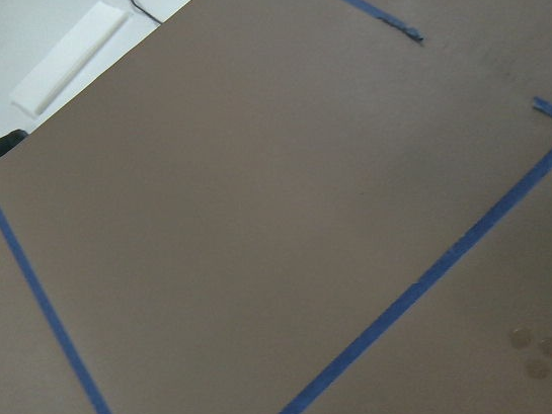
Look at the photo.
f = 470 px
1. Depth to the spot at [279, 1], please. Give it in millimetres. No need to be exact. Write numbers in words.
four hundred ninety-two millimetres
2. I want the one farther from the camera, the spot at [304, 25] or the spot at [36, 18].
the spot at [36, 18]
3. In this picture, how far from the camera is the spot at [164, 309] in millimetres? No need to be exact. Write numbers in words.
three hundred seventy-seven millimetres
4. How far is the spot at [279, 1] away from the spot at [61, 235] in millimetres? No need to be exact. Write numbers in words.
three hundred seventeen millimetres
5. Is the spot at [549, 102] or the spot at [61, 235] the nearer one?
the spot at [549, 102]
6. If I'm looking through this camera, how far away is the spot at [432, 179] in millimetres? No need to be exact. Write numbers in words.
three hundred fifty-four millimetres
